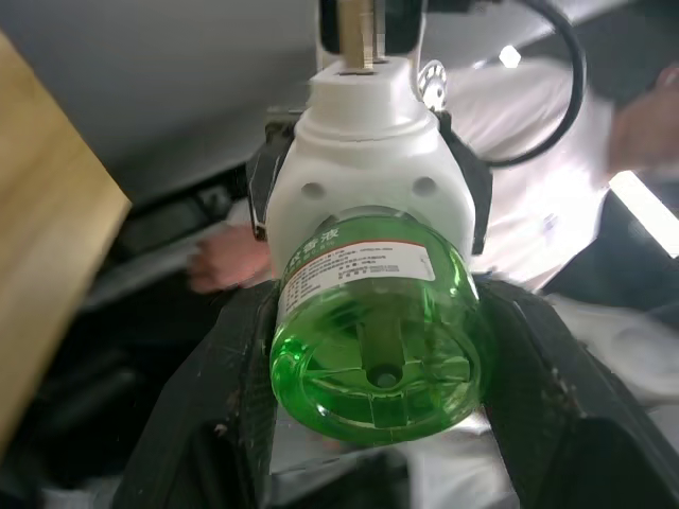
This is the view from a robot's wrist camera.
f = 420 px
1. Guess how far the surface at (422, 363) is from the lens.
The surface at (422, 363) sits about 7.4 cm away.
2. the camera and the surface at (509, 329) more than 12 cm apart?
No.
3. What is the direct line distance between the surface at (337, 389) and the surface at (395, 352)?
About 1.5 cm, straight-line.
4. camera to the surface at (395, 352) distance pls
Looks like 7.1 cm.
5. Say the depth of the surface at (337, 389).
7.8 cm, roughly.
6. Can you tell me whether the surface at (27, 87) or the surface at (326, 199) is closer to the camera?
Going with the surface at (326, 199).
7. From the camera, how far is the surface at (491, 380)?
It's roughly 7.8 cm from the lens.
